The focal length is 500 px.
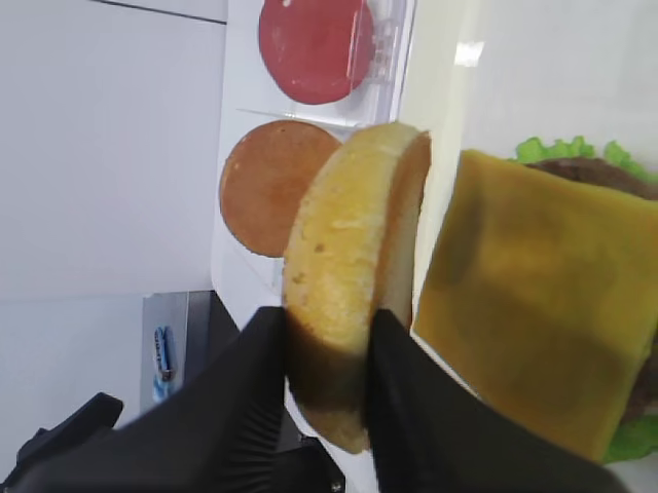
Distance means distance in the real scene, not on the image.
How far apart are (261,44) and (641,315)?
0.872ft

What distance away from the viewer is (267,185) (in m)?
0.33

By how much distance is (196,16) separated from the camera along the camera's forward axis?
0.72 metres

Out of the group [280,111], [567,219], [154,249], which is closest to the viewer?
[567,219]

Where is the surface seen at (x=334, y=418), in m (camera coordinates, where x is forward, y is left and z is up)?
(0.114, -0.001, -0.042)

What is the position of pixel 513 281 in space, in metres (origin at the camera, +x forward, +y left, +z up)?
(0.164, -0.059, -0.017)

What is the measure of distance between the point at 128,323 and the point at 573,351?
1314 mm

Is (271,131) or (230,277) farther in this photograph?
(230,277)

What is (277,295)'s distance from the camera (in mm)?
524

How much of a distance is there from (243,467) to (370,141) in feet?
0.26

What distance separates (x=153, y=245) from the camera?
2.511ft

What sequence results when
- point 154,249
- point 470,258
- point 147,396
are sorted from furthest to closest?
point 147,396, point 154,249, point 470,258

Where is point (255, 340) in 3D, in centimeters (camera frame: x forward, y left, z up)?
(9.7, 1.5, -2.1)

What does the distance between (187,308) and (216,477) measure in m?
0.82

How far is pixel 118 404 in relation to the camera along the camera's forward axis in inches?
15.12

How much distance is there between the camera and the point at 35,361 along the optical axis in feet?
3.90

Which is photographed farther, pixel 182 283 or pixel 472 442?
pixel 182 283

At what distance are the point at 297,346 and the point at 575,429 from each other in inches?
3.40

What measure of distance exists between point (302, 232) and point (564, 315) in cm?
8.2

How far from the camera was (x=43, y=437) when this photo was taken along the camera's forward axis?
382 mm

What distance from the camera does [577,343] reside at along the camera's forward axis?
141 mm

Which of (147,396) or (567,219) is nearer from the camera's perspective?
(567,219)

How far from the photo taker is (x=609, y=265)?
0.13 meters
